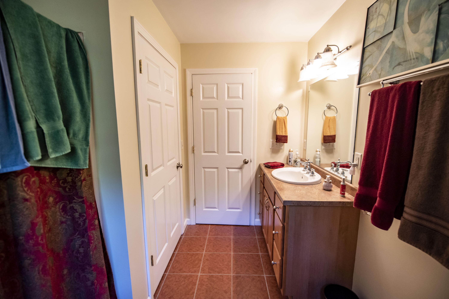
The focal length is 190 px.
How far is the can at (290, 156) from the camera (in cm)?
241.0
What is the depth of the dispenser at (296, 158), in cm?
232.0
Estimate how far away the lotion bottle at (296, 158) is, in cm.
232.0
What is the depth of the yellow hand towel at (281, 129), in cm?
237.0
